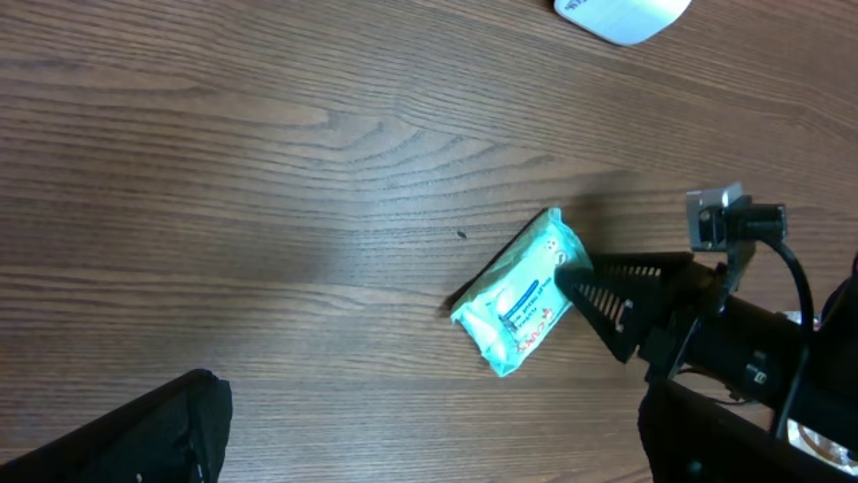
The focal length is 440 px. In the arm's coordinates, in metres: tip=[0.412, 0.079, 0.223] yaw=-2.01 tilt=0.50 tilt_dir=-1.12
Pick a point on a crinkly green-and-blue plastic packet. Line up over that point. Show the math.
Crinkly green-and-blue plastic packet: pixel (511, 307)
Going straight down, the gripper lands at: (323, 265)
Gap right in the image ≈ 0.138 m
Gap up in the image ≈ -0.033 m
Image right, in the arm's axes = (cos(yaw), sin(yaw)) = (cos(-2.01), sin(-2.01)) = (-0.425, -0.905)
Image up, in the arm's axes = (-sin(yaw), cos(yaw)) = (0.905, -0.425)
Move = gap right × image right + gap up × image up = 0.138 × (-0.425, -0.905) + (-0.033) × (0.905, -0.425) = (-0.089, -0.111) m
Goal = tip + move = (0.412, 0.079) + (-0.089, -0.111) = (0.323, -0.032) m
Distance to move = √((-0.089)² + (-0.111)²) = 0.142 m
Lined up before moving (within 0.02 m)? 0.142 ≥ 0.02, so no
